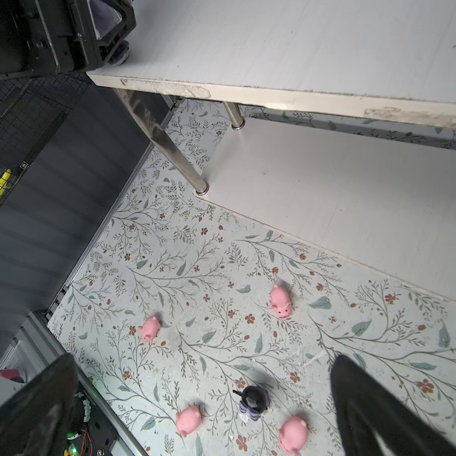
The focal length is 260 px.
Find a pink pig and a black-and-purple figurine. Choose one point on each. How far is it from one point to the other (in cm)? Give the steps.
Pink pig: pixel (294, 431), depth ≈ 35.0 cm
Black-and-purple figurine: pixel (254, 398), depth ≈ 37.0 cm
Offset in the image plane ≈ 6.0 cm
Depth offset = 37.0 − 35.0 = 2.0 cm
Total distance = √(offset in the image plane² + depth offset²) = √(6.0² + 2.0²) = 6.3 cm
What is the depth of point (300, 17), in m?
0.185
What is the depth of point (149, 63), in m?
0.250
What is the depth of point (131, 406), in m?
0.482
